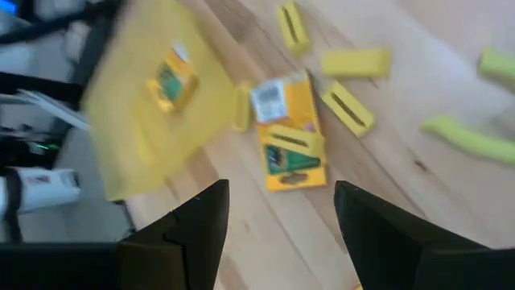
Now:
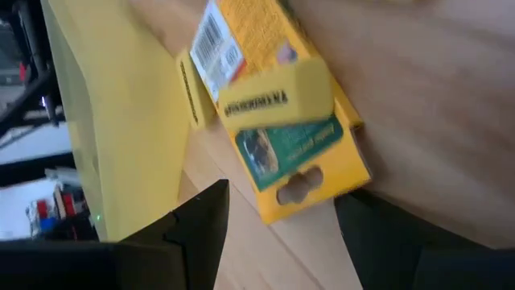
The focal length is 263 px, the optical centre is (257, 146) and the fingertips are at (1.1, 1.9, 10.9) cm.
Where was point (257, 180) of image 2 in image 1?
[271, 169]
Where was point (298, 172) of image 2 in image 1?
[296, 173]
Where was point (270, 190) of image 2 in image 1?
[277, 176]
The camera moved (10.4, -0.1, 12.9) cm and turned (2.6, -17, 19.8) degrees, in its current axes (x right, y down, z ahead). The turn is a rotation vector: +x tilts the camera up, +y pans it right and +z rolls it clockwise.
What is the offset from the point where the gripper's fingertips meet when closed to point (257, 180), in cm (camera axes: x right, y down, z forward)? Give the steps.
In image 1: (271, 169)
Lens distortion: small
With the camera's turn undone = (271, 169) rotated by (-2.6, 17, -19.8) degrees = (361, 162)
Parallax in x = 361 - 257 = 104 px
Pixels from centre = 361 - 257 = 104 px
Depth = (focal length * move right - pixels from centre * move ahead) / parallax = (263 * 10.4 - 104 * 12.9) / 104 = (2735.2 - 1341.6) / 104 = 1393.6 / 104 = 13.4 cm
Right of the camera = (x - centre x) * depth / focal length = (257 - 257) * 13.4 / 263 = 0.0 cm
Down from the camera = (y - centre y) * depth / focal length = (180 - 146) * 13.4 / 263 = 1.7 cm
From the fingertips = (right, down, depth) - fingertips = (0.0, 1.7, 13.4) - (1.1, 1.9, 10.9) = (-1.1, -0.2, 2.5) cm
Between the fingers? no
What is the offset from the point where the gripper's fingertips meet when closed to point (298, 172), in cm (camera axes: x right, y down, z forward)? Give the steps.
In image 1: (296, 173)
Lens distortion: small
With the camera's turn undone = (296, 173) rotated by (-2.6, 17, -19.8) degrees = (391, 157)
Parallax in x = 391 - 298 = 93 px
Pixels from centre = 391 - 257 = 134 px
Depth = (focal length * move right - pixels from centre * move ahead) / parallax = (263 * 10.4 - 134 * 12.9) / 93 = (2735.2 - 1728.6) / 93 = 1006.6 / 93 = 10.8 cm
Right of the camera = (x - centre x) * depth / focal length = (298 - 257) * 10.8 / 263 = 1.7 cm
Down from the camera = (y - centre y) * depth / focal length = (172 - 146) * 10.8 / 263 = 1.1 cm
From the fingertips = (right, down, depth) - fingertips = (1.7, 1.1, 10.8) - (1.1, 1.9, 10.9) = (0.6, -0.8, -0.1) cm
Between the fingers? yes
